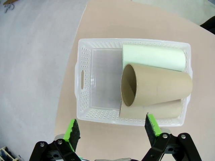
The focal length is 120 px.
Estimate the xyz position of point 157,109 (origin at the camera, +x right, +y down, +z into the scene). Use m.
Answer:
(0.124, 0.069, 0.281)

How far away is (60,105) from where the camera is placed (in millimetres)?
407

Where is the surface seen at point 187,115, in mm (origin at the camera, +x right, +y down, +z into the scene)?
(260, 107, 325)

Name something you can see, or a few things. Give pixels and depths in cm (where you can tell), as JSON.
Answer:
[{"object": "mint cup", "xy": [154, 57], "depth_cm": 25.8}, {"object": "basket", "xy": [82, 75]}]

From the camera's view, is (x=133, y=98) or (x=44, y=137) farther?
(x=44, y=137)

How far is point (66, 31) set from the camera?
128.8cm

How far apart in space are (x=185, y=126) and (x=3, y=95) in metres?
2.500

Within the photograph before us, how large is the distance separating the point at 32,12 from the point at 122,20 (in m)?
1.809

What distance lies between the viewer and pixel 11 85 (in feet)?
5.074

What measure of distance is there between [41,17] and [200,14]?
2.064 metres

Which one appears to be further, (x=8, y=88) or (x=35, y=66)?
(x=8, y=88)

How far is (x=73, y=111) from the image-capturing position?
1.306ft

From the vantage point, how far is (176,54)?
0.824 feet

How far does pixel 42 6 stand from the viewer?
1.336 m

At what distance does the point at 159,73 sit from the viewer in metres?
0.226

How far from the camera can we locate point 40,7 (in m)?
1.344

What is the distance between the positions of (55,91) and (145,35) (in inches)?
50.98

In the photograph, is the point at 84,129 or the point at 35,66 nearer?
the point at 84,129
